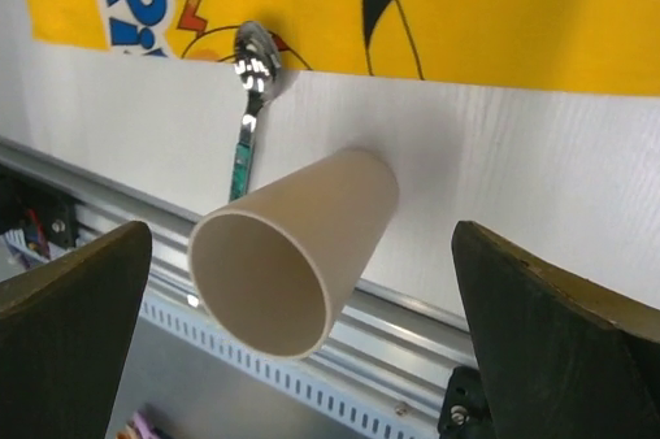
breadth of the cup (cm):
7.9
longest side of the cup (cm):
12.3
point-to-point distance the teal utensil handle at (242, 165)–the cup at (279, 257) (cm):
10.0
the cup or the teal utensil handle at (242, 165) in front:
cup
